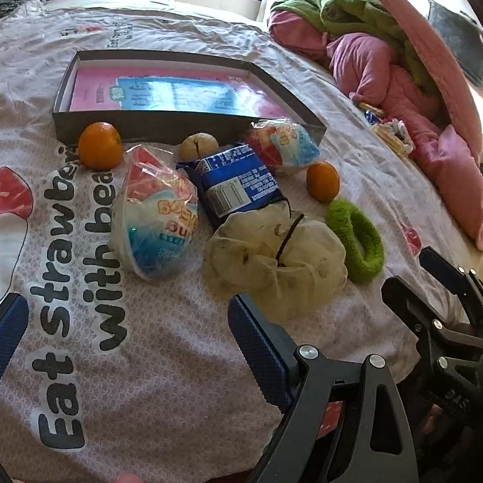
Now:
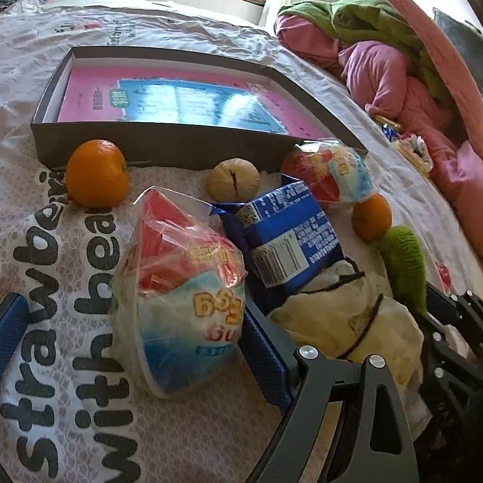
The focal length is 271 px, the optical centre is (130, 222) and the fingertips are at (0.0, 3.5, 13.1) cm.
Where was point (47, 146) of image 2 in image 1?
[63, 128]
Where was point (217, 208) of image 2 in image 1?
[183, 164]
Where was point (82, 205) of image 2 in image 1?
[89, 167]
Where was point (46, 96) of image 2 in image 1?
[60, 94]
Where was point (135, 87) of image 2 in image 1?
[130, 84]
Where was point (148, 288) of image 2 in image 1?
[132, 197]
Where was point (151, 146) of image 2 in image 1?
[141, 128]
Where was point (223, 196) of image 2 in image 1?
[190, 159]
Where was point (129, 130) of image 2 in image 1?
[124, 116]
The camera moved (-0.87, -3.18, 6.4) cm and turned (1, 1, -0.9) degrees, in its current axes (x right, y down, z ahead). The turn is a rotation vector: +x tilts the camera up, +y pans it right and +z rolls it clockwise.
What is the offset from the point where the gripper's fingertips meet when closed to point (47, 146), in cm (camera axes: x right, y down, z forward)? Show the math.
In image 1: (63, 128)
Lens distortion: too large to triangulate
Depth by eye ≈ 16.7 cm
Right of the camera ≈ -5.5 cm
Down from the camera ≈ -5.0 cm
From the fingertips = (right, down, depth) - fingertips = (-5.5, -5.0, 16.7) - (0.0, 3.5, 13.1) = (-5.5, -8.5, 3.6) cm
Between the fingers? no
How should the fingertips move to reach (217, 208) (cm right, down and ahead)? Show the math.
In image 1: (183, 164)
Lens distortion: small
Without the rotation = (183, 164) rotated by (-1, -1, 0.9) degrees = (179, 170)
Shift in x = 179 - 217 = -38 px
Pixels from centre = 179 - 130 = 49 px
Depth = (focal length * move right - pixels from centre * move ahead) / shift = (271 * (-0.87) - 49 * 6.4) / (-38) = (-235.77 - 313.6) / (-38) = -549.37 / (-38) = 14.5 cm
Right of the camera ≈ 4.8 cm
Down from the camera ≈ -0.8 cm
From the fingertips = (right, down, depth) - fingertips = (4.8, -0.8, 14.5) - (0.0, 3.5, 13.1) = (4.8, -4.3, 1.4) cm
Between the fingers? no
